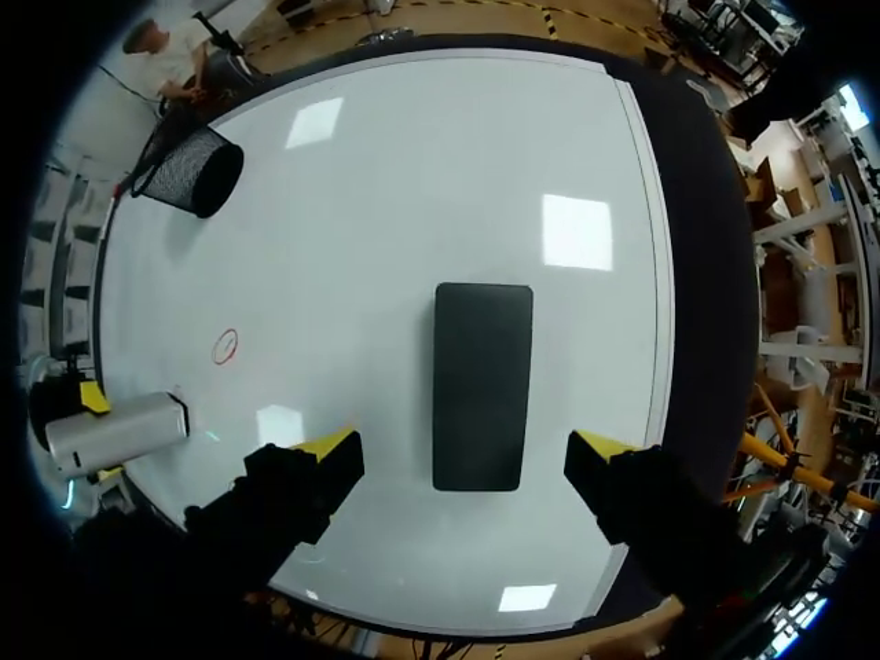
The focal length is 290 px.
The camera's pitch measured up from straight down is 7°.
